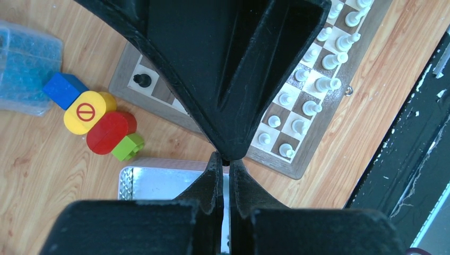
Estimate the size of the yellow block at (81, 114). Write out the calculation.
True size: about 6.8 cm
Opposite edges: (67, 127), (108, 93)
Size in the image = sqrt((108 - 67)^2 + (127 - 93)^2) = 53 px
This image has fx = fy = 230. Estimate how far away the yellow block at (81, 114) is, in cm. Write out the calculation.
Distance = focal length * true size / size in the image = 230 * 6.8 / 53 = 29.5 cm
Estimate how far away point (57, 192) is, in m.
0.34
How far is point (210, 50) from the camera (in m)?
0.08
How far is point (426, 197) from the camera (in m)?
0.35
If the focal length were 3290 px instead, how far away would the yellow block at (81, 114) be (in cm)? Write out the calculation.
Distance = focal length * true size / size in the image = 3290 * 6.8 / 53 = 422.1 cm
